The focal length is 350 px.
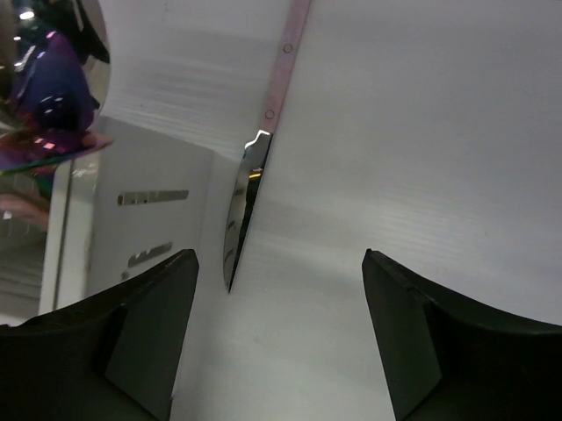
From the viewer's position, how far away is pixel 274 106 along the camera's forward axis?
246mm

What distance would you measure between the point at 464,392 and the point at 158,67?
267mm

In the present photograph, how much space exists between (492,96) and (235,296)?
0.22 meters

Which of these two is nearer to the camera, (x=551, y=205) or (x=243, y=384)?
(x=551, y=205)

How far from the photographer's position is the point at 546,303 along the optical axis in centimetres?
22.9

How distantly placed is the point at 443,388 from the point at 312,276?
17.6 centimetres

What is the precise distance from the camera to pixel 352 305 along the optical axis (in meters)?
0.25

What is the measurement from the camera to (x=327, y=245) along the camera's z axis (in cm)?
24.7

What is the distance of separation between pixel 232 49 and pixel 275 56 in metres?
0.03

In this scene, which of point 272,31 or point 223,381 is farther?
point 223,381

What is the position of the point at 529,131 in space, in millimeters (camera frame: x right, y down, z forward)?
(165, -51, 224)

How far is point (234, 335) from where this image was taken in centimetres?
26.1

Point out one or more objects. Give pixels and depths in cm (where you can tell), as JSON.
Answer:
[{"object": "iridescent spoon bowl", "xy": [44, 96]}, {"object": "pink-handled knife", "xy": [242, 206], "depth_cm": 25.4}]

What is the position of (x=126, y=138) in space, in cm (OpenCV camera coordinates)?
(-6.3, -3.0, 14.3)

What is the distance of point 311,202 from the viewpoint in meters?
0.25

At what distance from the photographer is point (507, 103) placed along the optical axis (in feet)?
0.74

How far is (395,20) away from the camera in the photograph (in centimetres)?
23.1

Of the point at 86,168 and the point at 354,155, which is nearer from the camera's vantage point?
the point at 86,168
